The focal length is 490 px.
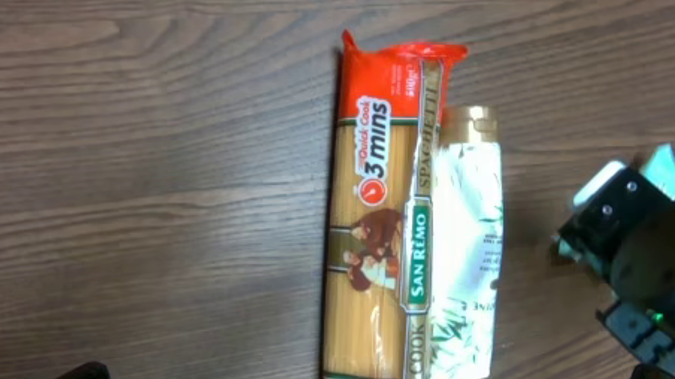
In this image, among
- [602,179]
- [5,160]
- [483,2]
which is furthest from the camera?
[483,2]

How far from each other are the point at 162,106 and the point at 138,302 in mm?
137

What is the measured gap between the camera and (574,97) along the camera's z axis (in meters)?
0.41

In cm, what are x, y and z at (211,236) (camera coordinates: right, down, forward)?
(-8.9, 3.4, 34.8)

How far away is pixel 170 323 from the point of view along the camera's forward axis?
1.115ft

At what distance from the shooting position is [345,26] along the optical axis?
37.7 centimetres

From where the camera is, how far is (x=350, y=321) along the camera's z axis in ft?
1.09

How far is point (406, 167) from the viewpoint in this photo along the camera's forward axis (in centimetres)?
33.6

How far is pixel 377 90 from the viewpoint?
0.34 m

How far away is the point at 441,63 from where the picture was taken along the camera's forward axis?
344 mm

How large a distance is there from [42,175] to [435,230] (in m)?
0.27

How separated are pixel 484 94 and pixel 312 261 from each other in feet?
0.64

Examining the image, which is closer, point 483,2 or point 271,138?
point 271,138

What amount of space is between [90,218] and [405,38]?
266 millimetres

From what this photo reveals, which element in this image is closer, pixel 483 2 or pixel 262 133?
pixel 262 133

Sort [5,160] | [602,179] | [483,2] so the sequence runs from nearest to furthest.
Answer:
[602,179] → [5,160] → [483,2]

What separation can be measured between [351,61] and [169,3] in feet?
0.44

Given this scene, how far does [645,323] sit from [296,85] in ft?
0.94

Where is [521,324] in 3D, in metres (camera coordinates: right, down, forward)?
(0.154, 0.113, 0.392)

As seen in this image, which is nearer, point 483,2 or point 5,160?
point 5,160

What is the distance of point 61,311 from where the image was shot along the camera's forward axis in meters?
0.33

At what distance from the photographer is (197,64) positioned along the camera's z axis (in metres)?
0.35

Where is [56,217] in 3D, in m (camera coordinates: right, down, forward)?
(-0.187, 0.019, 0.330)
